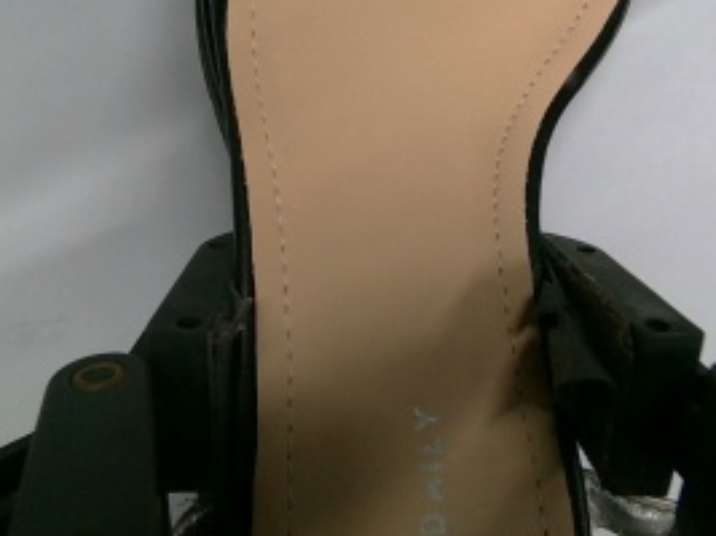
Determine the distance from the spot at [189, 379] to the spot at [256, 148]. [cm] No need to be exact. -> 3 cm
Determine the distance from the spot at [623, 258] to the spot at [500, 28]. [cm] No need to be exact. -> 7 cm
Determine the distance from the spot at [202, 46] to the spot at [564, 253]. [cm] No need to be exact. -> 7 cm
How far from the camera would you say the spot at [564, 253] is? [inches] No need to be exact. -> 4 in
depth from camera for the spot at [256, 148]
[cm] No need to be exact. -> 8 cm
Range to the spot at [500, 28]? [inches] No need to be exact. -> 4 in
